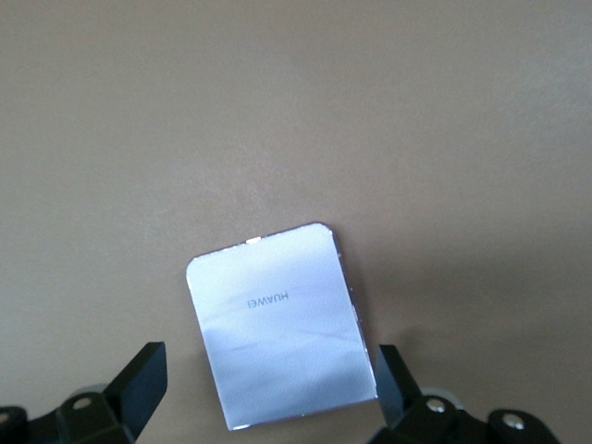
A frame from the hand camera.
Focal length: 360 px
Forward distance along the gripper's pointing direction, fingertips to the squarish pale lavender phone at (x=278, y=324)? Looks like 0.008 m.
